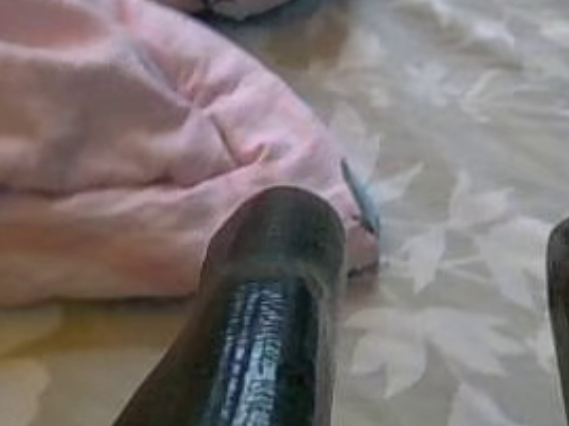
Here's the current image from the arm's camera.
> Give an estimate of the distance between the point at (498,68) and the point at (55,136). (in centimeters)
25.0cm
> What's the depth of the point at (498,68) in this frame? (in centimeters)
45.3cm
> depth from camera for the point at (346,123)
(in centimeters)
40.7cm
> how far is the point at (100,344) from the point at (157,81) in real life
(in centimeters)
10.0cm
